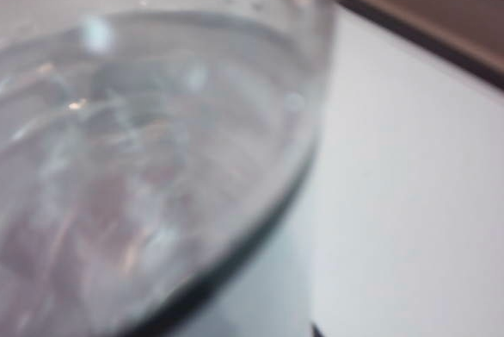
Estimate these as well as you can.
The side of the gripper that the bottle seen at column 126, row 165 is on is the left.
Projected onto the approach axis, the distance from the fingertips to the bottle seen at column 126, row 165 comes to 12.3 cm.
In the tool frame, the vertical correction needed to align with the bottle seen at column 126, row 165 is 5.1 cm down.
